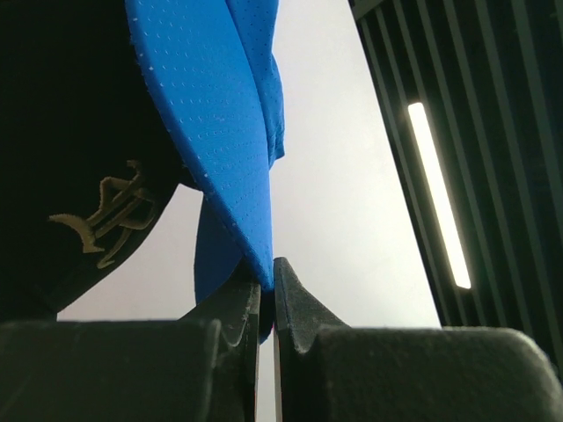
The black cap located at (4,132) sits 108 millimetres from the camera.
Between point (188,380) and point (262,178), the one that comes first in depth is point (188,380).
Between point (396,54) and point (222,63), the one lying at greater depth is point (396,54).
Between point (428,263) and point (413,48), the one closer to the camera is point (413,48).
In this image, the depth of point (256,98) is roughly 138 millimetres.
